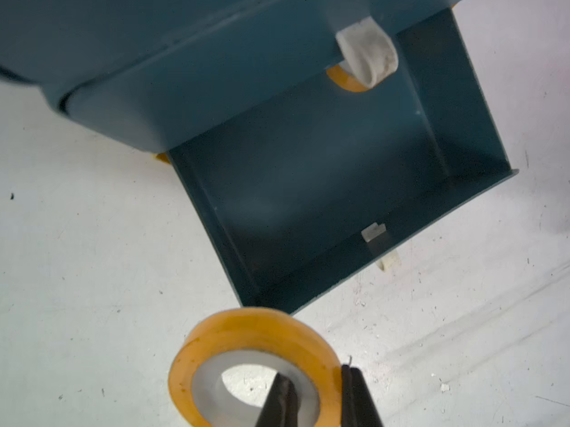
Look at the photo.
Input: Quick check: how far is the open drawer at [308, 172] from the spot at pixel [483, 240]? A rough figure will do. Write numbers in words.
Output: Sixteen centimetres
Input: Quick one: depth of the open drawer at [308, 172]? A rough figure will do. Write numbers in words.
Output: Twenty-two centimetres
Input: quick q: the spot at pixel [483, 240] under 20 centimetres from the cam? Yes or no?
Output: No
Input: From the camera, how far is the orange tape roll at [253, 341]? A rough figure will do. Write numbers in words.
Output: Eight centimetres
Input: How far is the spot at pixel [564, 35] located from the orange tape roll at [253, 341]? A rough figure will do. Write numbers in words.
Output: Thirty-five centimetres
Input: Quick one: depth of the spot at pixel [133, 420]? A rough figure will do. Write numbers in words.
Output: Twenty-two centimetres
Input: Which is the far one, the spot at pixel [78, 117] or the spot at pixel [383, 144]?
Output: The spot at pixel [383, 144]
